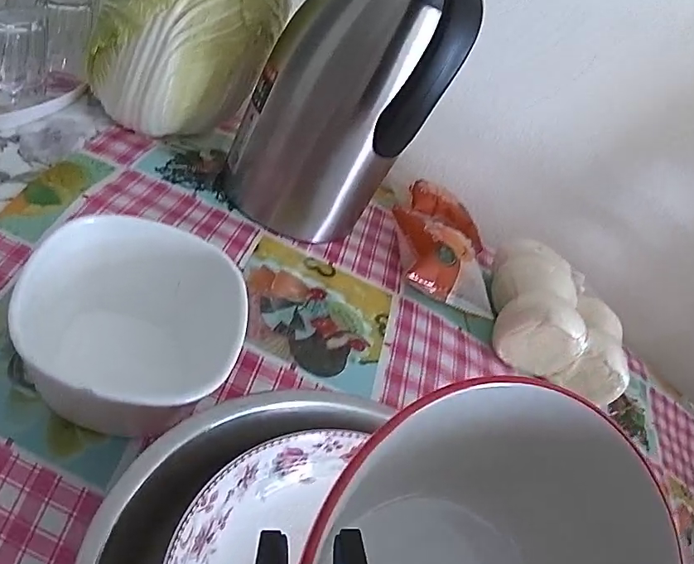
true distance the spot at (383, 496) to the spot at (307, 371) = 7.3 inches
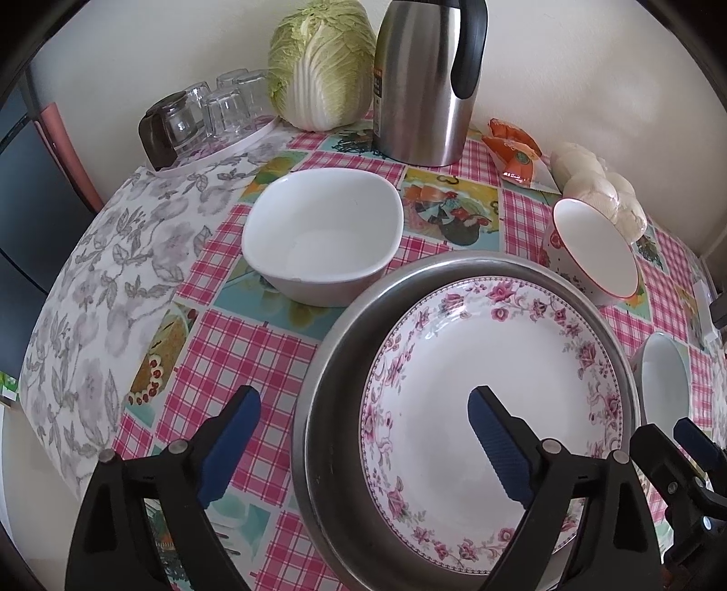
true distance the spot at (518, 167) to the spot at (156, 214) = 18.4 inches
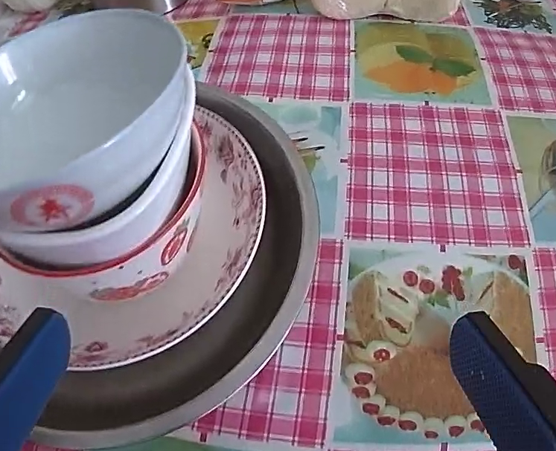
true distance the spot at (415, 328) to the spot at (356, 309) = 1.4 inches
